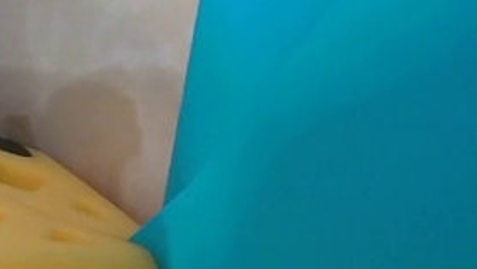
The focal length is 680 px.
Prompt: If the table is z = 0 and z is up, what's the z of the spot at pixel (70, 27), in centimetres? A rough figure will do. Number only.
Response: 0

